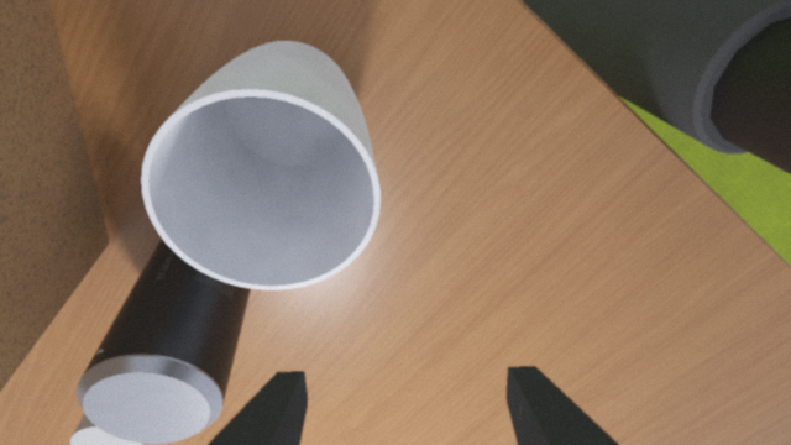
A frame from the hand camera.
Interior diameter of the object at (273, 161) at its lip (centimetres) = 7.7
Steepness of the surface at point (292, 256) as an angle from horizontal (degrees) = 89
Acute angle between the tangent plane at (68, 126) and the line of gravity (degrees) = 0
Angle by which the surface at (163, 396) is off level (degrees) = 0
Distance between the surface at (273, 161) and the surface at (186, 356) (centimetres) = 12.3
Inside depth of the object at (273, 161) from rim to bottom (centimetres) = 9.9
